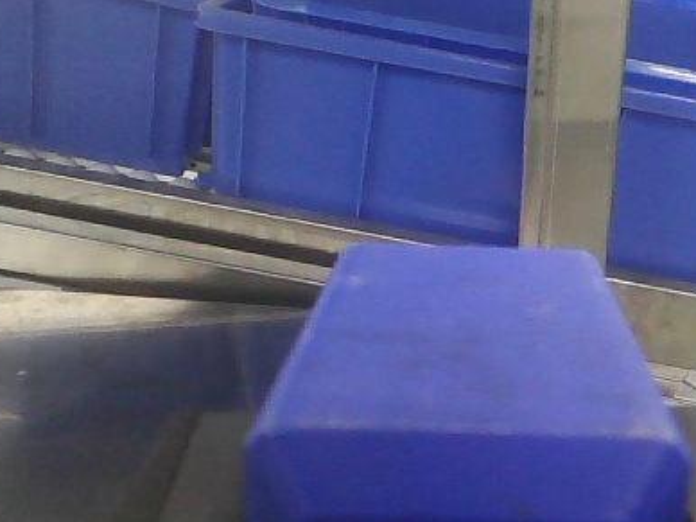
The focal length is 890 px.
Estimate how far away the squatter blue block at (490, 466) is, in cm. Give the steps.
True size ~ 3.9 cm
Edge pixels: (248, 466), (689, 466)
Size in the image = 689 - 248 = 441 px
Distance from the camera = focal length * true size / size in the image = 890 * 3.9 / 441 = 7.9 cm
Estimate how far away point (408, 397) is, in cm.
8.2
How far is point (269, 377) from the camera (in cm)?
58.5
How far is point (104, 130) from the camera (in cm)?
77.1
